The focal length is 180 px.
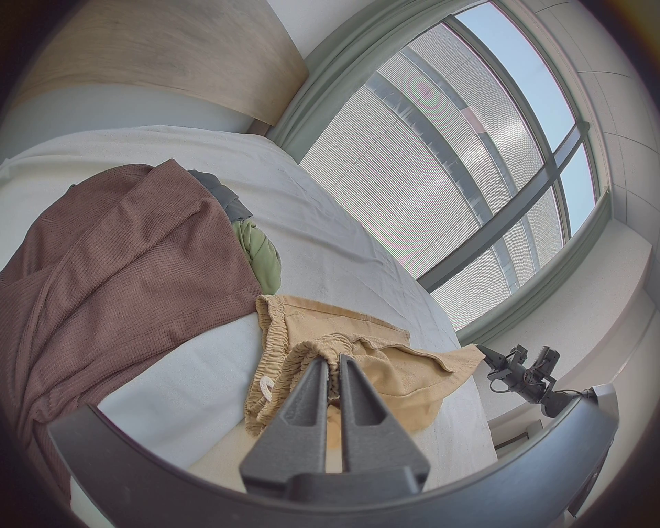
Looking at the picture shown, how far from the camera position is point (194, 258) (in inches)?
6.51

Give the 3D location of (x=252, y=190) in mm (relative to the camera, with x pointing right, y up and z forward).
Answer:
(-199, 190, 412)

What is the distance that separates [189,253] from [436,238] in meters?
1.456

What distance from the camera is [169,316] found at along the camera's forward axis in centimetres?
11.7

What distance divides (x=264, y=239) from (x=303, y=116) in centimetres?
97.6

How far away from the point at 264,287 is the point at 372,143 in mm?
1135

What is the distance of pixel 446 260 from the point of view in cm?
131.3

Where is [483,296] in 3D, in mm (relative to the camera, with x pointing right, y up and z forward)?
(1414, -296, 1324)

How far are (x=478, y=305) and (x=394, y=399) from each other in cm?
188.9

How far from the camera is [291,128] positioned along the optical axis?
869mm

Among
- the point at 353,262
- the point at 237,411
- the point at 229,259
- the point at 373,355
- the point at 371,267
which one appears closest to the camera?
the point at 373,355

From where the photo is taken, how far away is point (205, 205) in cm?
18.7

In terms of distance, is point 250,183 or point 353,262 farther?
point 353,262

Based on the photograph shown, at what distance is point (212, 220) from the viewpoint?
193 mm

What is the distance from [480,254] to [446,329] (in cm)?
66.7

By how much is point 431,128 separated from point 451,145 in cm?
17.7

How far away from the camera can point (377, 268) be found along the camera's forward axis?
2.366 feet

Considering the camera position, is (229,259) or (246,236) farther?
(246,236)

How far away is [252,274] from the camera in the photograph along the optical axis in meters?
0.218

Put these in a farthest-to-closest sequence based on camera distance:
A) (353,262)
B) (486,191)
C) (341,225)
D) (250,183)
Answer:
1. (486,191)
2. (341,225)
3. (353,262)
4. (250,183)

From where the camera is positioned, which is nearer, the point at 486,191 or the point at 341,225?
the point at 341,225

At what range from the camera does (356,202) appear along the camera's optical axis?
3.825 ft

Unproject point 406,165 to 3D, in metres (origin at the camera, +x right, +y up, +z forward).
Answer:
(0.494, 0.641, 1.012)
